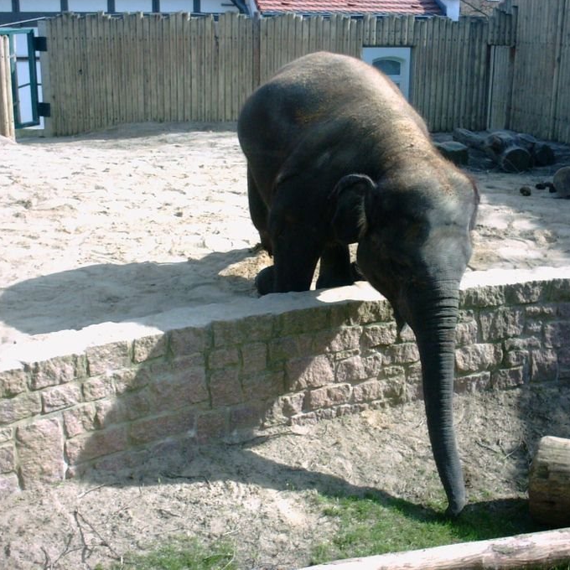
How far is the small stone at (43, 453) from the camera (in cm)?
460.2
